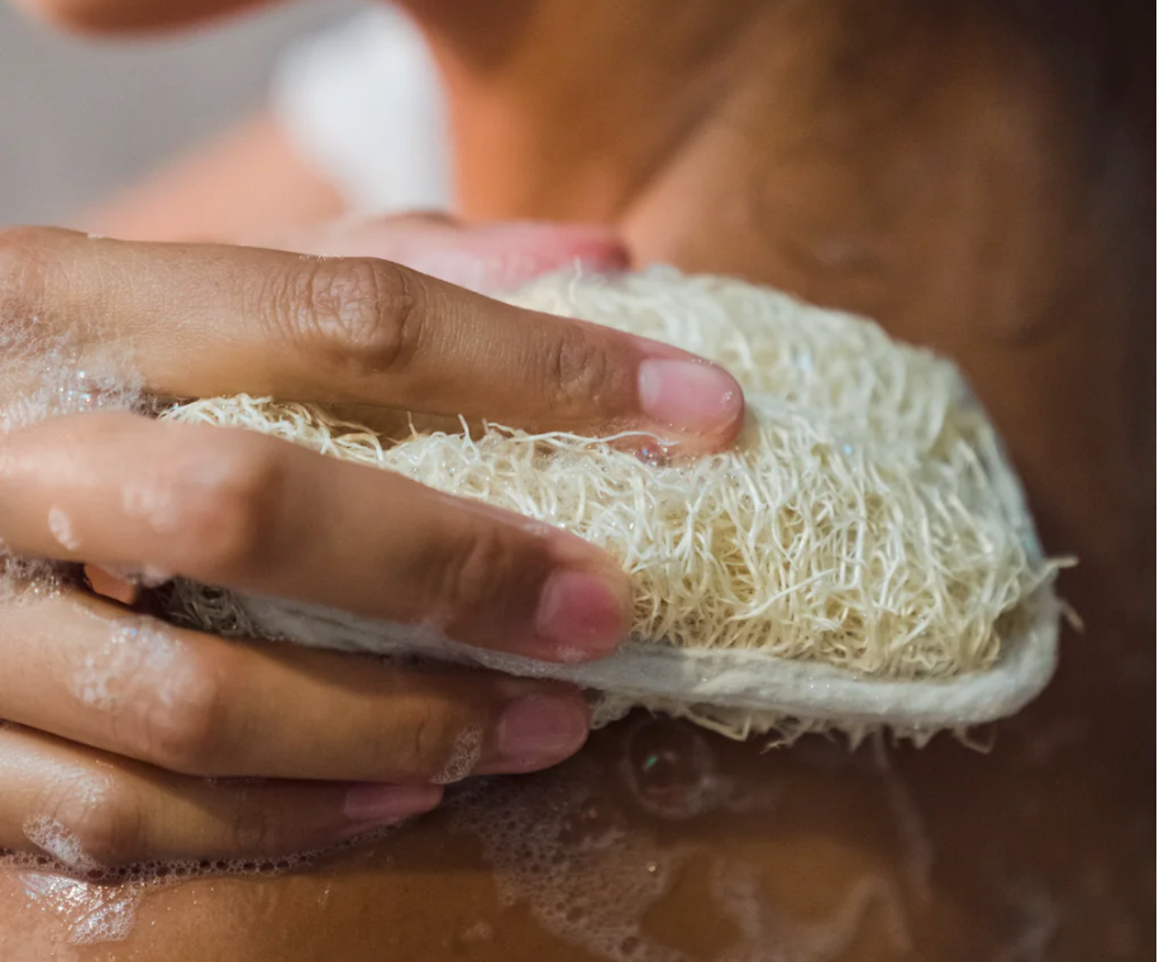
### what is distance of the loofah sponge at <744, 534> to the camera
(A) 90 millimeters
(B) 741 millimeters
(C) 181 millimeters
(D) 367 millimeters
(C) 181 millimeters

